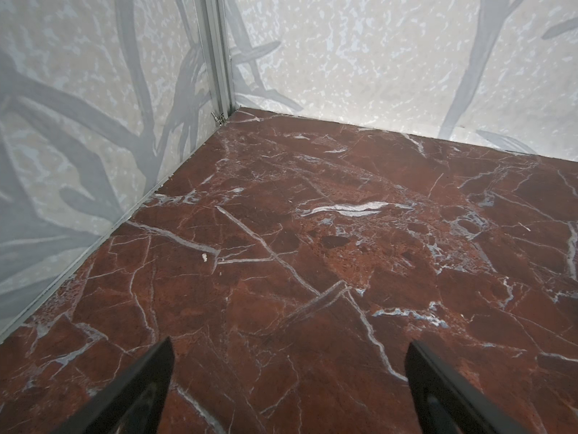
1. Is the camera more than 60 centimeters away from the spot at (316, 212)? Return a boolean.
False
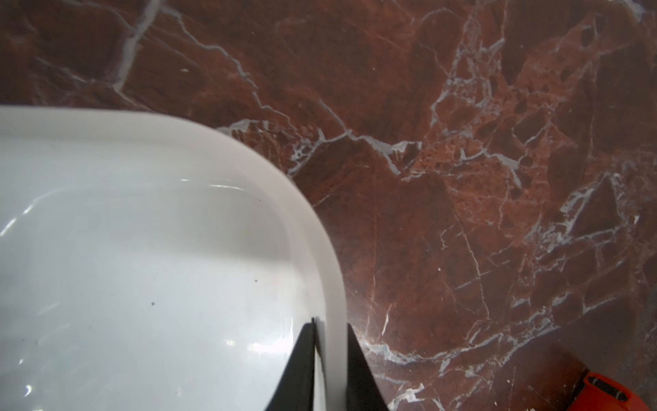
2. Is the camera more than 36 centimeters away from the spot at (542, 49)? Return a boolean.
False
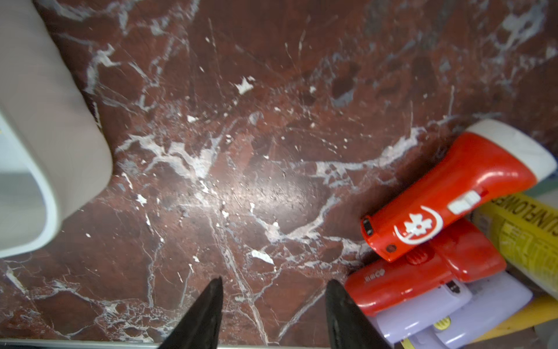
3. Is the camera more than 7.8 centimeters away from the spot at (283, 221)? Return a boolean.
True
